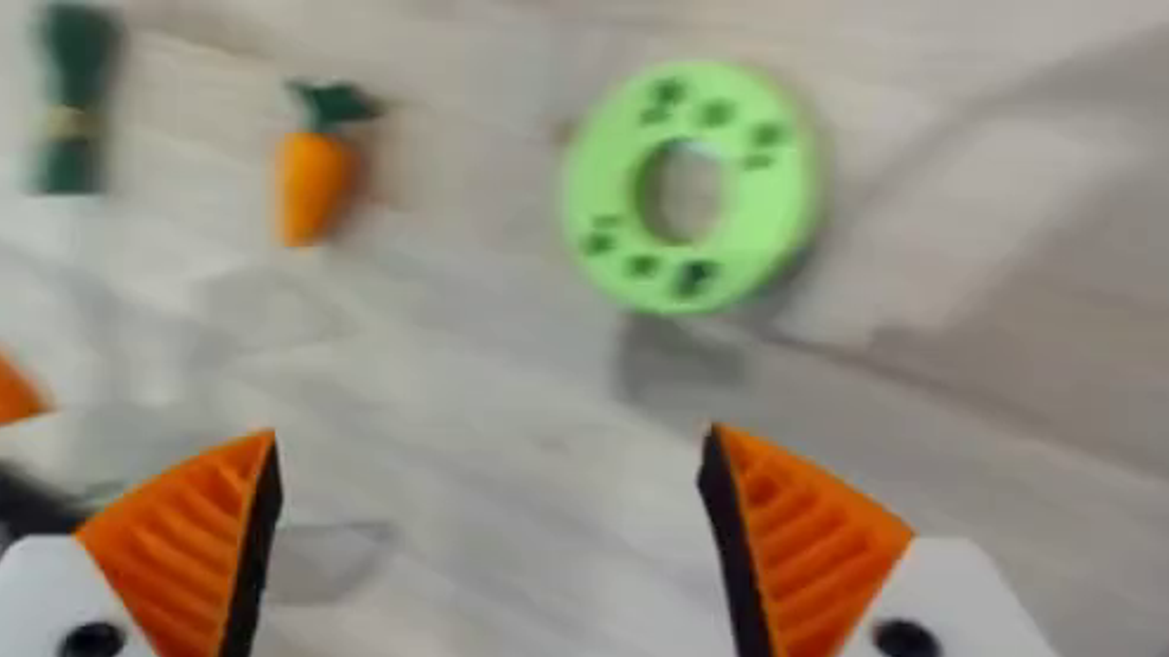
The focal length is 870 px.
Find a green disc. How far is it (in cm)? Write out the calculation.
Position in the image: (710, 105)
Opposite edges: (563, 188), (821, 188)
Apparent span = 821 - 563 = 258 px
True span ~ 9.0 cm
Distance from the camera = focal length * true span / apparent span = 870 * 9.0 / 258 = 30.3 cm
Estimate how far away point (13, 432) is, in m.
0.563
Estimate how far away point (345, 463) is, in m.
0.435
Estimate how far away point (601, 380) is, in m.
0.359
